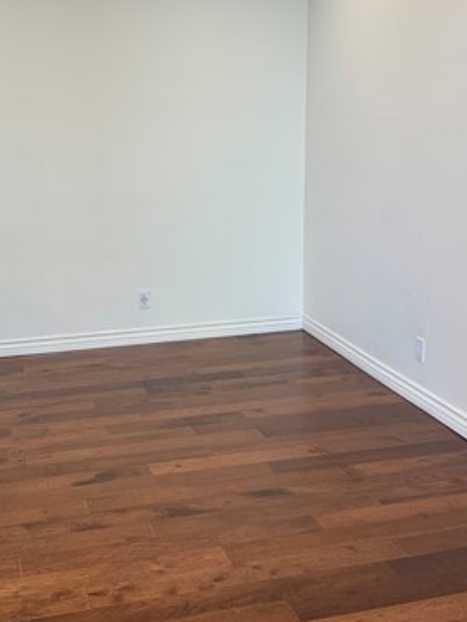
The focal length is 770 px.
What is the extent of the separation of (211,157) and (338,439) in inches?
82.4

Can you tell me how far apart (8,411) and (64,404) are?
274 millimetres

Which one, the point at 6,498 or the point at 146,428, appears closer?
the point at 6,498

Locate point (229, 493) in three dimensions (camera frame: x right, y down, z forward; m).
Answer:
(-0.02, 0.69, 2.98)

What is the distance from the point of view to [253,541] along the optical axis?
2.64m

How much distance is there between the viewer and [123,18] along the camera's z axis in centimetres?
446

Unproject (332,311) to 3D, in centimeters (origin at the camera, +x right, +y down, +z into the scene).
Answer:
(61, 0, 478)

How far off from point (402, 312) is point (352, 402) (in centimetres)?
52

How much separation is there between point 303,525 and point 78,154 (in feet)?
8.92

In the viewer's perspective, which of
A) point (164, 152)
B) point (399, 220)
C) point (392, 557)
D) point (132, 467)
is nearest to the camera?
point (392, 557)

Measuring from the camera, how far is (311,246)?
500cm

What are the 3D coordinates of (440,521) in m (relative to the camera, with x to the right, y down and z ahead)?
(0.73, 0.74, 2.79)

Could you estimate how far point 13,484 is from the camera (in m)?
3.02

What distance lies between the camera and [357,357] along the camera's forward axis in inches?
175

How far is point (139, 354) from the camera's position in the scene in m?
4.70

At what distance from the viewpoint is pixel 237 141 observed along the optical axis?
4.83m

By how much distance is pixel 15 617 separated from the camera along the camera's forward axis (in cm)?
223

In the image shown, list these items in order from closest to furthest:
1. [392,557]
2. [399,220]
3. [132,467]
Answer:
[392,557] → [132,467] → [399,220]

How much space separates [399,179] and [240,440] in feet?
4.98

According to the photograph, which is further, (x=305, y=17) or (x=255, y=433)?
(x=305, y=17)

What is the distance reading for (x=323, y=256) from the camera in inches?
190

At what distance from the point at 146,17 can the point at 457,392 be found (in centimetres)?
277

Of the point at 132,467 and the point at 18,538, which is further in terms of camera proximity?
the point at 132,467
